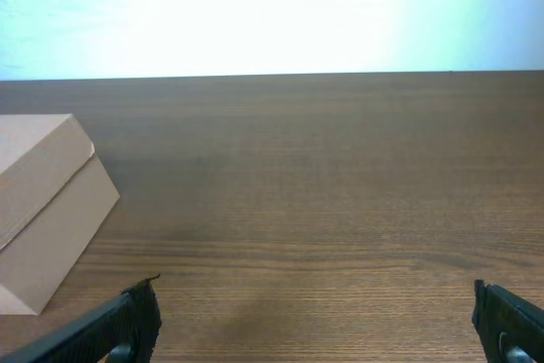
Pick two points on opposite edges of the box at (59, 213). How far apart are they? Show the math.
Actual span ≈ 14.1 cm
Endpoints: (59, 115), (59, 284)
Apparent span = 284 - 115 = 169 px
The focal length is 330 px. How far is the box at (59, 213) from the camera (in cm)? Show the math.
Distance from the camera = focal length * actual span / apparent span = 330 * 14.1 / 169 = 27.5 cm
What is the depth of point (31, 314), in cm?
24.6
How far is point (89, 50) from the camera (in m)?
0.57
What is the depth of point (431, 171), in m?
0.38
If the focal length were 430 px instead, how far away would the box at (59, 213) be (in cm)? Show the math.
Distance from the camera = focal length * actual span / apparent span = 430 * 14.1 / 169 = 35.9 cm
